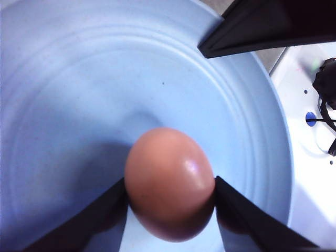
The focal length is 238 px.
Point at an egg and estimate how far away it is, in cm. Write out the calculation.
Location: (170, 184)
Endpoints: (155, 128), (185, 239)
Span in pixels = √((185 - 155)² + (239 - 128)²) = 115 px
Actual span ≈ 7.3 cm
Distance from the camera = focal length · actual span / span in pixels = 238 · 7.3 / 115 = 15.1 cm
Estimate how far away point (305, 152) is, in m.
0.314
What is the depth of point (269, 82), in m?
0.174
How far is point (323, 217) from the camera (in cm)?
31.8
